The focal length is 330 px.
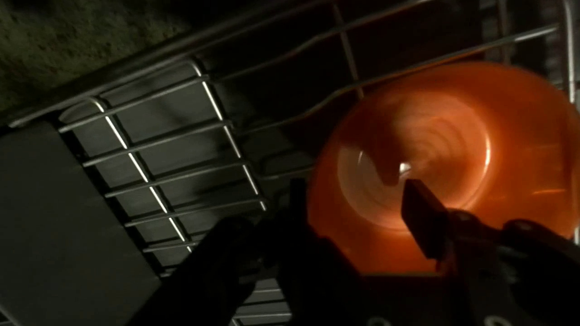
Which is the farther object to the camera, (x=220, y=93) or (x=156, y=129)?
(x=156, y=129)

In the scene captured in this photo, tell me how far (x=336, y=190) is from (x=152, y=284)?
0.699 ft

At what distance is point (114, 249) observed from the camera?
0.273 metres

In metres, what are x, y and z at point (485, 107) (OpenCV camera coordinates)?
(0.092, -0.027, 0.159)

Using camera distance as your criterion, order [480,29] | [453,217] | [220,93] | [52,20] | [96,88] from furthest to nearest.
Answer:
[52,20]
[220,93]
[480,29]
[96,88]
[453,217]

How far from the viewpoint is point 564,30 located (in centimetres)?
16.8

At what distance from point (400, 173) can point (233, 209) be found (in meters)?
0.136

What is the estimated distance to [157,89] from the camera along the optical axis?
0.741 feet

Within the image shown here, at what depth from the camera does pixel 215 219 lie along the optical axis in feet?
0.903

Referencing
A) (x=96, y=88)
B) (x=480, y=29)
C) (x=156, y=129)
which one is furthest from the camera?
(x=156, y=129)

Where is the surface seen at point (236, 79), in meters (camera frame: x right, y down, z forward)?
(-0.036, -0.054, 0.210)

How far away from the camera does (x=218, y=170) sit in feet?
0.815

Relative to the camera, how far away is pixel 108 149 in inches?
10.19

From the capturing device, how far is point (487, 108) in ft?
0.520

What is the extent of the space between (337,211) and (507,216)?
8.8cm

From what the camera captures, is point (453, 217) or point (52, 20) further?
point (52, 20)

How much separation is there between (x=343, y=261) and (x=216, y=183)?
0.589 feet

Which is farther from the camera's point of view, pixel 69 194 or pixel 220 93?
pixel 69 194

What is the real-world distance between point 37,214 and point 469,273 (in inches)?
9.93

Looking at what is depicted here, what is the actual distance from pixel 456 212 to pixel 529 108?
6.1 cm

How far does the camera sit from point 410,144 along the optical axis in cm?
18.2

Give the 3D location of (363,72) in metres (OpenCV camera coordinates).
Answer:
(0.041, -0.054, 0.195)

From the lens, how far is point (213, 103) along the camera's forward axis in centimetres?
22.1
